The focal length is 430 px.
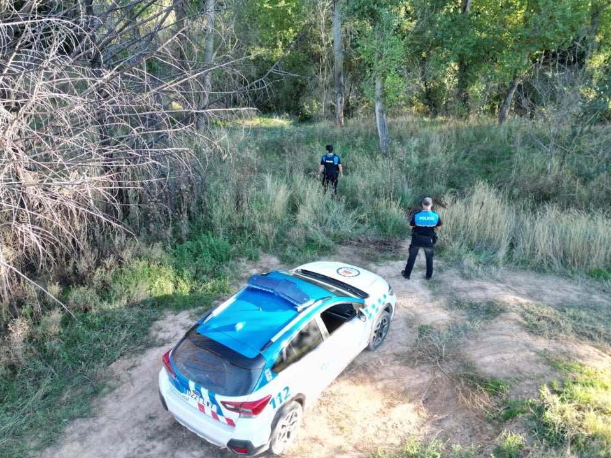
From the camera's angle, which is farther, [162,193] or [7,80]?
[162,193]

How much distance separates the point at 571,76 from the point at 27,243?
47.6ft

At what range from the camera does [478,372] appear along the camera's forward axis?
576 centimetres

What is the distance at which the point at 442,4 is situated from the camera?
16.9 metres

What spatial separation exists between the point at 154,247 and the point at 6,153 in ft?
11.3

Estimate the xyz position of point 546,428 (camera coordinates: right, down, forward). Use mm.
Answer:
(2615, 2165, 4867)

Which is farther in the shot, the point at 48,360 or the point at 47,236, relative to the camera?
the point at 47,236

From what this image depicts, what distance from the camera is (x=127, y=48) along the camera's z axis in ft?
28.3

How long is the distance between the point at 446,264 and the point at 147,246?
606cm

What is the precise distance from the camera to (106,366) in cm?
596

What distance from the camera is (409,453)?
4751 millimetres

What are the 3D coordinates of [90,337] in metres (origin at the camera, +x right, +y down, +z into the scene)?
(-3.16, 1.60, 6.35)

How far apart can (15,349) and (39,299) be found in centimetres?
150

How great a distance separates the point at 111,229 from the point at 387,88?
9.99 m

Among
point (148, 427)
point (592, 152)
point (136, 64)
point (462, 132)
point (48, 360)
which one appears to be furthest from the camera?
point (462, 132)

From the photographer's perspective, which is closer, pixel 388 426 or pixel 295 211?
pixel 388 426

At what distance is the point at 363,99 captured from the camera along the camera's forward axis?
21211 millimetres

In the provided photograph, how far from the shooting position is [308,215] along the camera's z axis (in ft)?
32.9

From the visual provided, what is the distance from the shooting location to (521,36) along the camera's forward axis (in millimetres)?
14668

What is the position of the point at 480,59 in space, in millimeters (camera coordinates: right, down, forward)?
(6656, -6460, 16536)

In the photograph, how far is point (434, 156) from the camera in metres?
14.1

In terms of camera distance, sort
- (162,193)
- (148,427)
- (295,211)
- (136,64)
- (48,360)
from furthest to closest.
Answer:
(295,211), (162,193), (136,64), (48,360), (148,427)

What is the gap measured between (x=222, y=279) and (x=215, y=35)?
24.2ft
